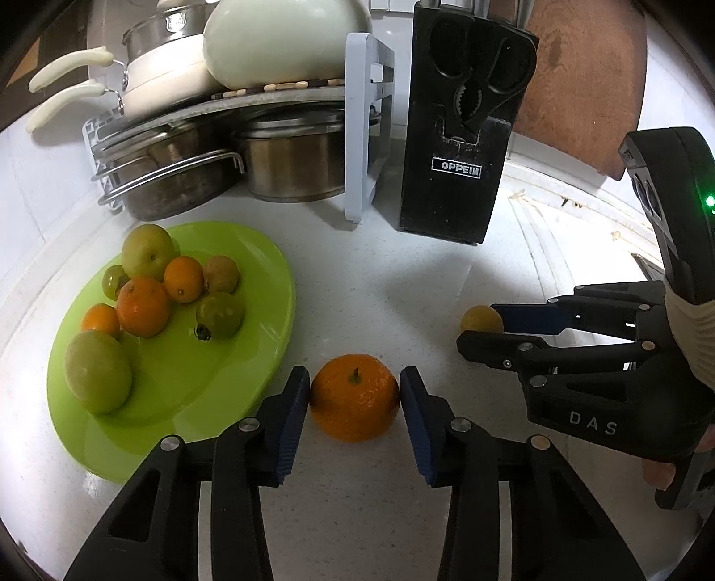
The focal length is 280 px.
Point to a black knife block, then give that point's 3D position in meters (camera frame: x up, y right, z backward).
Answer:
[460,133], at (0.133, 0.083, -0.175)

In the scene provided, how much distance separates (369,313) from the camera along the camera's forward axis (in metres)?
0.181

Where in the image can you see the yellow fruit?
(481, 318)

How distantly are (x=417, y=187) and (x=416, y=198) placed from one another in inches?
0.40

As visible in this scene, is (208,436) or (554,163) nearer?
(208,436)

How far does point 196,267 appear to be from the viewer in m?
0.166

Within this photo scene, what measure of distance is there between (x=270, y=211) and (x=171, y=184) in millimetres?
132

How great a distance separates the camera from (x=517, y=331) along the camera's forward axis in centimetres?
15.2

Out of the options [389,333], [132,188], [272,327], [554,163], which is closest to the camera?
[272,327]

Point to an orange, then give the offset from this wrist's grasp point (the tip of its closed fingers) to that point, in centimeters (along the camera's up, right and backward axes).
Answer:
(355, 397), offset (-0.3, 0.0, 2.6)

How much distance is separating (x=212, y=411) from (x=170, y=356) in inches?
2.36

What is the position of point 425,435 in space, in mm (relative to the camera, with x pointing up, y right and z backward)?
(-41, 22, -76)

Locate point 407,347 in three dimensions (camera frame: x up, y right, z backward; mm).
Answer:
(-27, 32, -163)

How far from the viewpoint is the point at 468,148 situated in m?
0.182

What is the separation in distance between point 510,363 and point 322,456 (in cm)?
10.1

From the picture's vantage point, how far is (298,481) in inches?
4.28

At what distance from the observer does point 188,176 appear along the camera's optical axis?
0.830 feet

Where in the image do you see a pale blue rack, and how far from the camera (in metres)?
(362, 133), 0.168 metres

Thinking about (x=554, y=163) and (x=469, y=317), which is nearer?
(x=469, y=317)

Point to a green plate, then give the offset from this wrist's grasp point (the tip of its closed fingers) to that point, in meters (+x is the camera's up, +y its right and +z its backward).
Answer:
[264, 267], offset (0.059, -0.063, -0.053)

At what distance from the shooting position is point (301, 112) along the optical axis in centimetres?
23.2

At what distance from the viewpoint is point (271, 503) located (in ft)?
0.327

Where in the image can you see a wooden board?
[581, 75]
